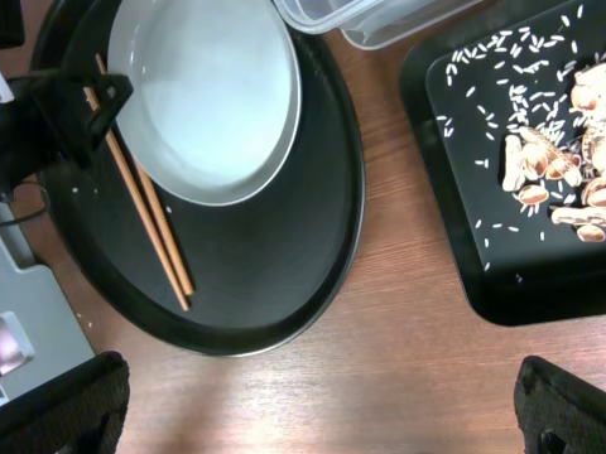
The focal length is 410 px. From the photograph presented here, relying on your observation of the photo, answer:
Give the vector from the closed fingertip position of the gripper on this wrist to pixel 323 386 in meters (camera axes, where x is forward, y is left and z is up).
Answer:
(0.296, -0.017, -0.118)

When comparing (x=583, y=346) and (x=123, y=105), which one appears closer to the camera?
(x=583, y=346)

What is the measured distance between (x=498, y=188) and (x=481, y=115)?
0.050m

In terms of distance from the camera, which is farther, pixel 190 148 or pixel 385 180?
pixel 190 148

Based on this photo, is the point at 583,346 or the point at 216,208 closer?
the point at 583,346

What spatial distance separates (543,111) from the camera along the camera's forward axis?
0.246 m

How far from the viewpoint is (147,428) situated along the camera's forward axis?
0.541 metres

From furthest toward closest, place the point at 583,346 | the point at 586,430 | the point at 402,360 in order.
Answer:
the point at 402,360, the point at 583,346, the point at 586,430

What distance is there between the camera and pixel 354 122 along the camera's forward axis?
0.961 ft

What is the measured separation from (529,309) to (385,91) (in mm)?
177

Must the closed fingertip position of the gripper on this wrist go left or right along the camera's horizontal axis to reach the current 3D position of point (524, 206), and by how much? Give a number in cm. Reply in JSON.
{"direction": "right", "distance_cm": 14.4}

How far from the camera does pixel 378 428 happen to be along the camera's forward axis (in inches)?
14.87

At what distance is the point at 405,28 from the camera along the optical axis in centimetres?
26.2

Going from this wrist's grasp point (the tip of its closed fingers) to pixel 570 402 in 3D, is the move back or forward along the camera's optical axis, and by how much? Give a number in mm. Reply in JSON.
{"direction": "back", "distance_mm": 23}

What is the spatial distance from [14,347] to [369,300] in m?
0.415

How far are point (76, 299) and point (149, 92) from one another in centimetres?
29.6

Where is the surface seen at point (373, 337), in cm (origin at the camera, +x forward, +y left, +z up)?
(35.1, -6.1, -9.5)

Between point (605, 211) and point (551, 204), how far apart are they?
30mm

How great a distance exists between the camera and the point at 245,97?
0.332m

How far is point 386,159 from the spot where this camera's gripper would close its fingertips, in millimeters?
230

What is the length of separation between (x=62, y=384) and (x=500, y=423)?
13.60 inches

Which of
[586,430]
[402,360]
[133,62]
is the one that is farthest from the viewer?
[133,62]

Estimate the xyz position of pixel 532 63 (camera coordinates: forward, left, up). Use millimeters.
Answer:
(242, -139, 100)

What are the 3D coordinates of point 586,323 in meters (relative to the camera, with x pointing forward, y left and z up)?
(0.274, -0.197, -0.067)

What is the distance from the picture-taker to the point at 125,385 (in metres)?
0.097

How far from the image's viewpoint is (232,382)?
44.4cm

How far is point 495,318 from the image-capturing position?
10.34 inches
